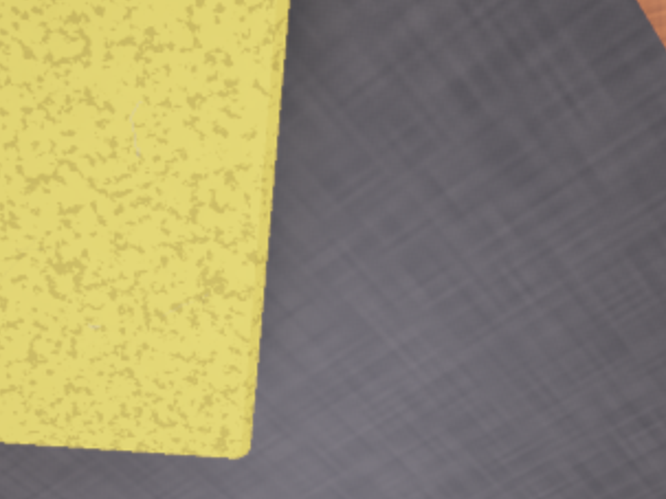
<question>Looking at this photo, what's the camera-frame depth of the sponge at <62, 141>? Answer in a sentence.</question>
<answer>The estimated depth of the sponge at <62, 141> from the camera is 159 millimetres.</answer>
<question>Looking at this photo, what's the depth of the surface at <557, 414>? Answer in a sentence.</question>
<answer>The estimated depth of the surface at <557, 414> from the camera is 227 millimetres.</answer>
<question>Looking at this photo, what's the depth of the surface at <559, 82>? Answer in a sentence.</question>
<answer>The estimated depth of the surface at <559, 82> from the camera is 182 millimetres.</answer>
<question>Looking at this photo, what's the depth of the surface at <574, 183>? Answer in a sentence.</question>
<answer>The estimated depth of the surface at <574, 183> from the camera is 194 millimetres.</answer>
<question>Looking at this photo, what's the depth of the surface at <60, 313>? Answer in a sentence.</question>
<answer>The estimated depth of the surface at <60, 313> from the camera is 178 millimetres.</answer>
